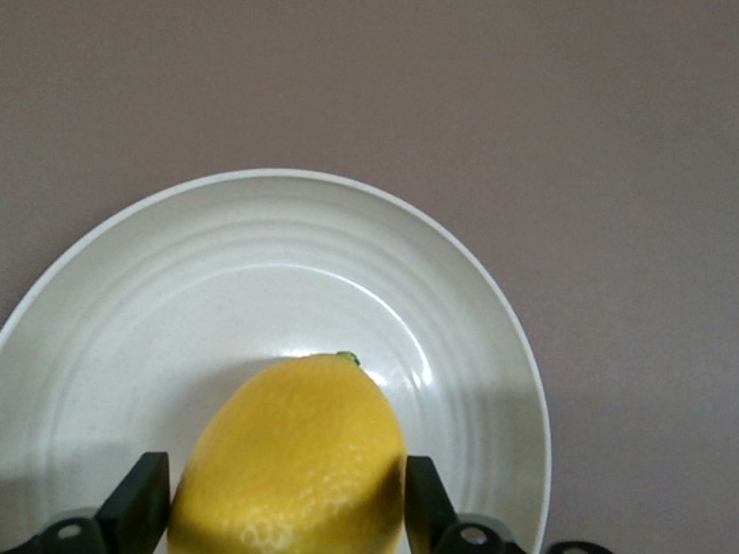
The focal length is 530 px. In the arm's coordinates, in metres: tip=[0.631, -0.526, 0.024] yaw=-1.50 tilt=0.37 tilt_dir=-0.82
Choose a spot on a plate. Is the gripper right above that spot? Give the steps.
Plate: pixel (229, 272)
Spot straight below the gripper: (286, 491)
Offset right in the image ≈ -0.016 m
Offset up in the image ≈ 0.071 m
Image right, in the arm's axes = (cos(yaw), sin(yaw)) = (cos(-1.50), sin(-1.50)) = (0.071, -0.997)
Image up, in the arm's axes = (-sin(yaw), cos(yaw)) = (0.997, 0.071)
Move = offset right × image right + offset up × image up = -0.016 × (0.071, -0.997) + 0.071 × (0.997, 0.071) = (0.070, 0.021) m
Goal = tip + move = (0.631, -0.526) + (0.070, 0.021) = (0.701, -0.505) m
Length of the move = √(0.070² + 0.021²) = 0.073 m
Lined up (within 0.02 m)? 0.073 ≥ 0.02, so no
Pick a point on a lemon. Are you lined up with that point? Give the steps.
Lemon: pixel (286, 509)
Spot straight below the gripper: (286, 491)
Offset right in the image ≈ -0.008 m
Offset up in the image ≈ 0.004 m
Image right, in the arm's axes = (cos(yaw), sin(yaw)) = (cos(-1.50), sin(-1.50)) = (0.071, -0.997)
Image up, in the arm's axes = (-sin(yaw), cos(yaw)) = (0.997, 0.071)
Move = offset right × image right + offset up × image up = -0.008 × (0.071, -0.997) + 0.004 × (0.997, 0.071) = (0.003, 0.008) m
Goal = tip + move = (0.631, -0.526) + (0.003, 0.008) = (0.634, -0.518) m
Length of the move = √(0.003² + 0.008²) = 0.009 m
Lined up (within 0.02 m)? 0.009 < 0.02, so yes
